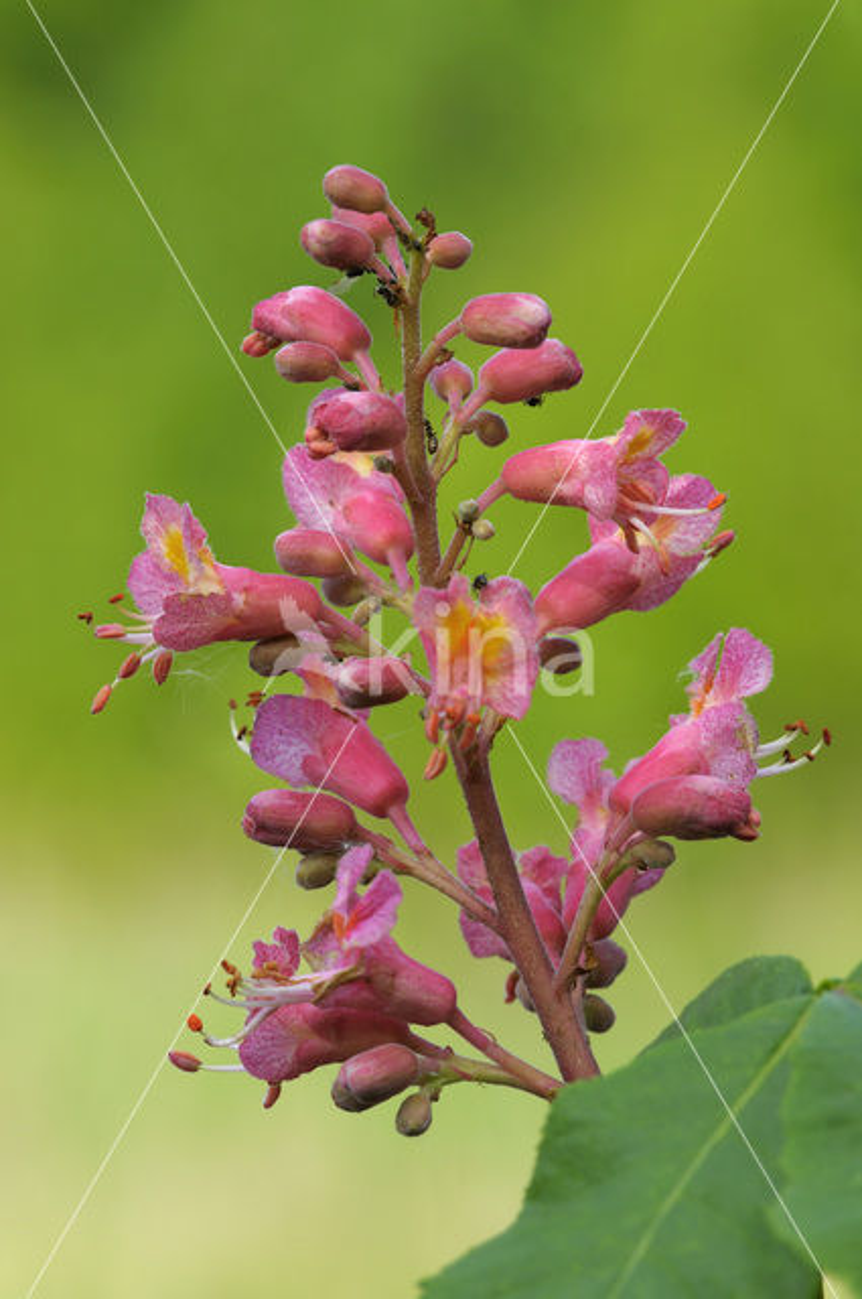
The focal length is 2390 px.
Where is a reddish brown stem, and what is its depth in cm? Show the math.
Position in the image: (522, 920)
Edges: (457, 749), (579, 1074)
Apparent size = sqrt((579 - 457)**2 + (1074 - 749)**2) = 347 px
Physical size ~ 5.0 cm
Distance = focal length * physical size / apparent size = 2390 * 5.0 / 347 = 34.4 cm
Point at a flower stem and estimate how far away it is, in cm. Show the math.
Position in the image: (416, 429)
Edges: (412, 254), (424, 579)
Apparent size = sqrt((424 - 412)**2 + (579 - 254)**2) = 325 px
Physical size ~ 4.7 cm
Distance = focal length * physical size / apparent size = 2390 * 4.7 / 325 = 34.6 cm
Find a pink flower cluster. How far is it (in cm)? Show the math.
Position in the image: (439, 678)
Edges: (382, 183), (422, 1125)
Apparent size = sqrt((422 - 382)**2 + (1125 - 183)**2) = 943 px
Physical size ~ 13.8 cm
Distance = focal length * physical size / apparent size = 2390 * 13.8 / 943 = 35.0 cm
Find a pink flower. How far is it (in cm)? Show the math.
Position in the image: (203, 595)
Edges: (128, 581), (349, 624)
Apparent size = sqrt((349 - 128)**2 + (624 - 581)**2) = 225 px
Physical size ~ 3.3 cm
Distance = focal length * physical size / apparent size = 2390 * 3.3 / 225 = 35.1 cm
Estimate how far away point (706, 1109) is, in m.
0.276
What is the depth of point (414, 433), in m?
0.343
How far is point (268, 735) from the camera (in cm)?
35.3
